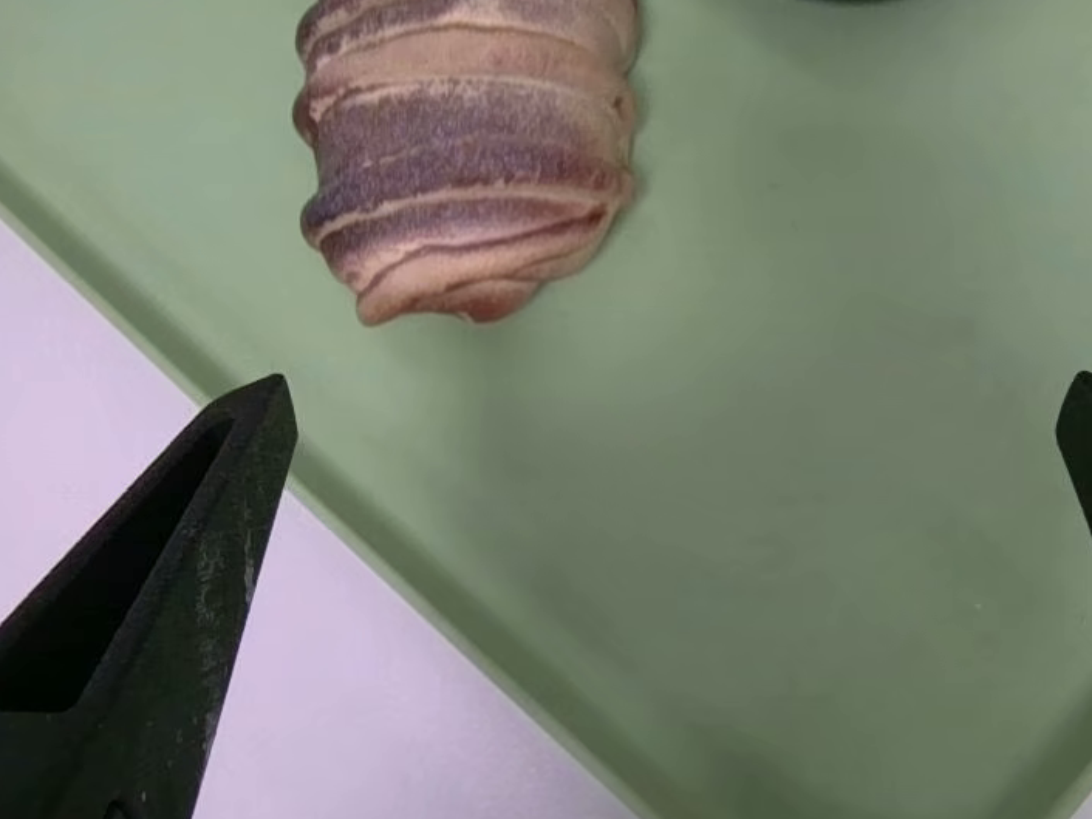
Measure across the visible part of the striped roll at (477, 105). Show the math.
Actual size ≈ 6.6 cm
Edge pixels: (296, 105), (634, 105)
Size in the image = 634 − 296 = 338 px
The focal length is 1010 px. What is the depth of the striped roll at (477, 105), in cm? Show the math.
Depth = focal length × actual size ÷ size in the image = 1010 × 6.6 ÷ 338 = 19.7 cm
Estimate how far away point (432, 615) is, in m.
0.207
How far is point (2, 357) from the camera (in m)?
0.247
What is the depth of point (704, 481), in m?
0.202
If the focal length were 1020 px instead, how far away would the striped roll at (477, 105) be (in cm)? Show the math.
Depth = focal length × actual size ÷ size in the image = 1020 × 6.6 ÷ 338 = 19.9 cm
